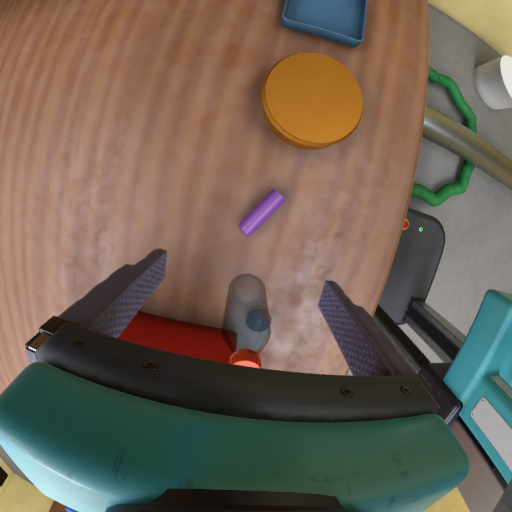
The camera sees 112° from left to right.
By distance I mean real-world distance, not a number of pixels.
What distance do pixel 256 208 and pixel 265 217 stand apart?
1.8 cm

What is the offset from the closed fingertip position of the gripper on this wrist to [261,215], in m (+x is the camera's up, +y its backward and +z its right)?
(0.076, -0.161, 0.017)

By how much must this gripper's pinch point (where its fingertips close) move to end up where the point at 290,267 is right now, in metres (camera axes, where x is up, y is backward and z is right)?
(0.000, -0.211, 0.064)

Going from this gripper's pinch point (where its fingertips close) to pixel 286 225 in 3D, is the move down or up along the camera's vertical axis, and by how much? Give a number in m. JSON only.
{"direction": "up", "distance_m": 0.065}

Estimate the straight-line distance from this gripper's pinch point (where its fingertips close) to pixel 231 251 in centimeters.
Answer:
20.5

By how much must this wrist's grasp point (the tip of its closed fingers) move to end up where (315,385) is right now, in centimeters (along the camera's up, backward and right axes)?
(-2.0, 13.6, 2.7)

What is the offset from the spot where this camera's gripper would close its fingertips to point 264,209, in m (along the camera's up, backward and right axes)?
(0.084, -0.158, 0.021)

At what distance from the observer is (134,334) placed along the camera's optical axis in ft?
1.198

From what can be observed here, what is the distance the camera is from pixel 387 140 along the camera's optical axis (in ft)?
1.186

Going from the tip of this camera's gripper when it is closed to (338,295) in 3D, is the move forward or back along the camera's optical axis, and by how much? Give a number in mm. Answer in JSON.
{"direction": "back", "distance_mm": 27}

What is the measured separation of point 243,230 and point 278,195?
0.071 meters

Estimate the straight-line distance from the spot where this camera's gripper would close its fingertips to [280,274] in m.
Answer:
0.220

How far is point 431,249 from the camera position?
1.036 meters

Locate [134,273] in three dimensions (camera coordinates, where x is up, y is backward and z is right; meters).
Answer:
(-0.010, -0.143, -0.072)

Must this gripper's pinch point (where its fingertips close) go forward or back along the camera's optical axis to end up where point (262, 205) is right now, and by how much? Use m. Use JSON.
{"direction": "forward", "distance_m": 0.159}

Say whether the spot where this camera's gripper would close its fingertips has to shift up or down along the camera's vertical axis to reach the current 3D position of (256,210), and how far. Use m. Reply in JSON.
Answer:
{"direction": "up", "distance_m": 0.083}

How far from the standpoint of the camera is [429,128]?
3.105 feet

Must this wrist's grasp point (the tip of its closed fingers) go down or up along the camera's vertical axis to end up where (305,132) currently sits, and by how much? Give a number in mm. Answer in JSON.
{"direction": "up", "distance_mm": 171}

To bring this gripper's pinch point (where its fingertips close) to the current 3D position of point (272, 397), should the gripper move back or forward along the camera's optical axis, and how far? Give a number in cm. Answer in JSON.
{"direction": "back", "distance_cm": 14.3}
